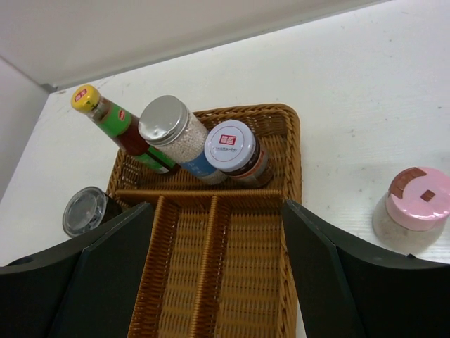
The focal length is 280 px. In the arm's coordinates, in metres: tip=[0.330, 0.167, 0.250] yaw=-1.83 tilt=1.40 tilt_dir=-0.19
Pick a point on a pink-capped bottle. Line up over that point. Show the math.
Pink-capped bottle: pixel (411, 214)
Where the gripper would land: (297, 272)
Offset right in the image ≈ 0.114 m
Offset up in the image ≈ 0.020 m
Image right, in the arm's axes = (cos(yaw), sin(yaw)) = (cos(-1.83), sin(-1.83)) = (-0.256, -0.967)
Image up, in the arm's axes = (-sin(yaw), cos(yaw)) = (0.967, -0.256)
Move = offset right × image right + offset up × image up = 0.114 × (-0.256, -0.967) + 0.020 × (0.967, -0.256) = (-0.010, -0.115) m
Target = tip + move = (0.330, 0.167) + (-0.010, -0.115) = (0.320, 0.052) m
Length of the move = √((-0.010)² + (-0.115)²) = 0.115 m
Lined up already (within 0.02 m)? 0.115 ≥ 0.02, so no
